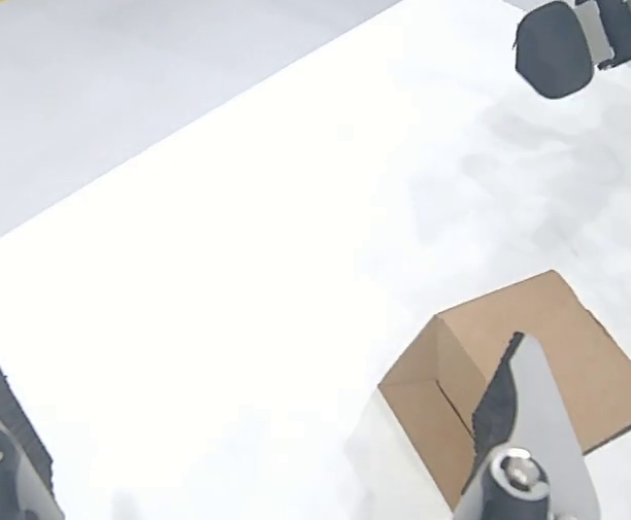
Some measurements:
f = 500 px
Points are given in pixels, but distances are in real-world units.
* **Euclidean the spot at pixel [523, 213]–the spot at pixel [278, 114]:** 217 mm
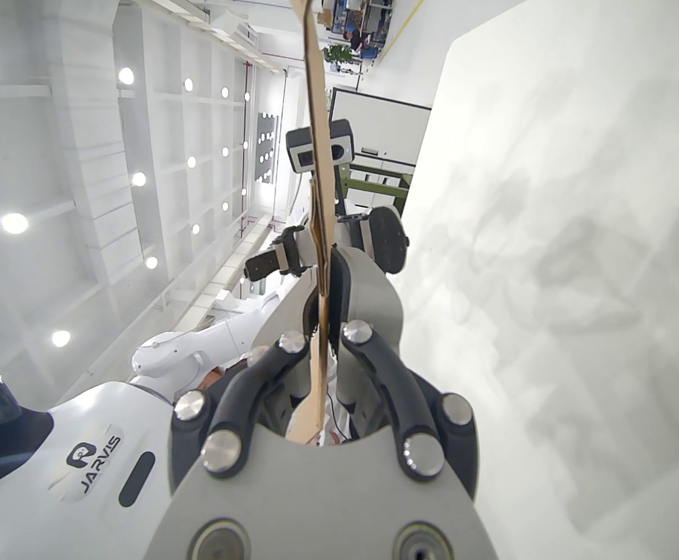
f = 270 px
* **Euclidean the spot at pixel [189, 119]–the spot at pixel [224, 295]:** 3525 mm
